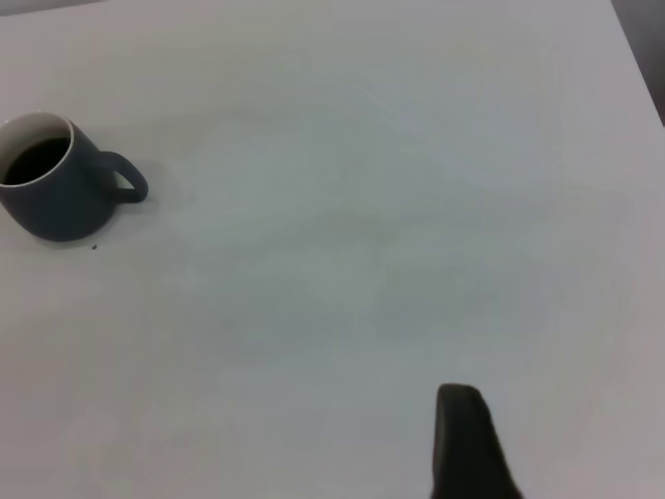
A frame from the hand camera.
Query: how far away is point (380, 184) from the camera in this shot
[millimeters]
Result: 574 millimeters
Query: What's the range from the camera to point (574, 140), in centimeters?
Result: 57.9 centimeters
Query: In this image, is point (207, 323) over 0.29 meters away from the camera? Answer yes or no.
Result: yes
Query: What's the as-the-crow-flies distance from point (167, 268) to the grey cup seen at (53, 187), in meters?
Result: 0.112 meters
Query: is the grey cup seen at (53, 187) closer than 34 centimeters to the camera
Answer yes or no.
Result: no
